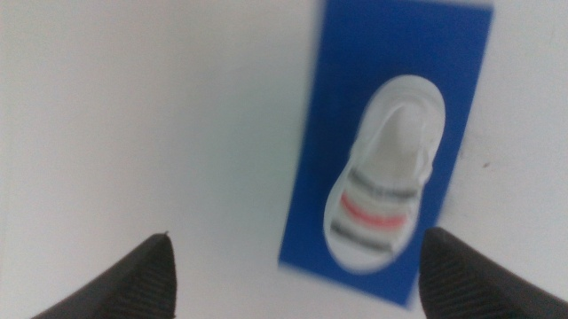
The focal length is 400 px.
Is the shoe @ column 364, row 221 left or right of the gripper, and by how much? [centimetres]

About 4.6 centimetres to the right.

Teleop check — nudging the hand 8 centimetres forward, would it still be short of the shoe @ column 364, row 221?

Yep.

